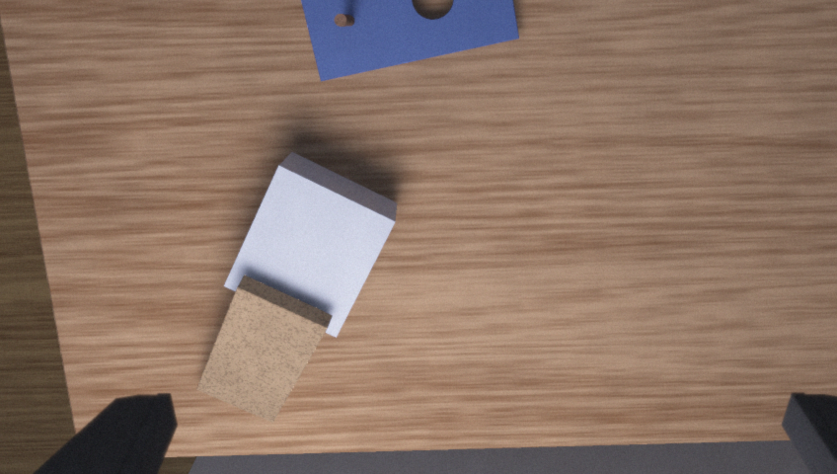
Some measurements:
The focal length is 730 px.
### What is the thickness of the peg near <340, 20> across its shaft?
about 7 mm

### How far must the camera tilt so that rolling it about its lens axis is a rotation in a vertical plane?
about 74°

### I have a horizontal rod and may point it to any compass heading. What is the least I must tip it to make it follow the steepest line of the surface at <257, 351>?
about 28°

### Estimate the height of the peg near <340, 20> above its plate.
about 59 mm

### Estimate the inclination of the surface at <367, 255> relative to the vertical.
about 90°

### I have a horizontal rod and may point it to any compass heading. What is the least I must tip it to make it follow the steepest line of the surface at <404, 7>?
about 0°

